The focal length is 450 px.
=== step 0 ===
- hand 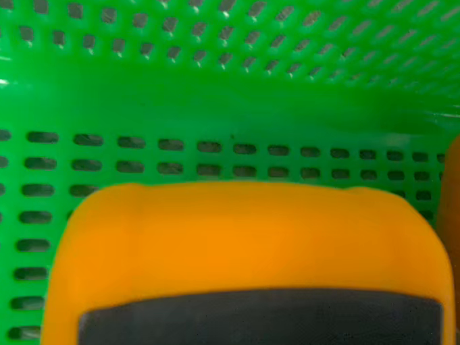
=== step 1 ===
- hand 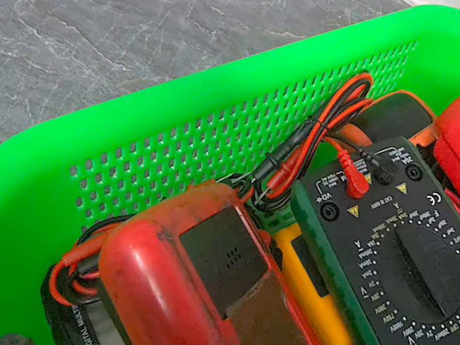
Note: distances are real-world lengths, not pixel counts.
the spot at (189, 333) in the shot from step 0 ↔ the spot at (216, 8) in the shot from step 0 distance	0.065 m.
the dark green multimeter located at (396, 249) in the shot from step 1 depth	0.234 m.
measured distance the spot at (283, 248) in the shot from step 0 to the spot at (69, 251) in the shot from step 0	0.032 m.
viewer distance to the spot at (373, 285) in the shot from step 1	0.227 m.
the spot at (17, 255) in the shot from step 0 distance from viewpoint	0.122 m.
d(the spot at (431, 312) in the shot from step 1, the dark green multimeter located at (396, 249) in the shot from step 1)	0.030 m.
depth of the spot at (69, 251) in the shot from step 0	0.072 m.
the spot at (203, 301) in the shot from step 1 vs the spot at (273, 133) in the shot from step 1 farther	The spot at (273, 133) in the shot from step 1.
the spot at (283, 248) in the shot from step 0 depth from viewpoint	0.072 m.
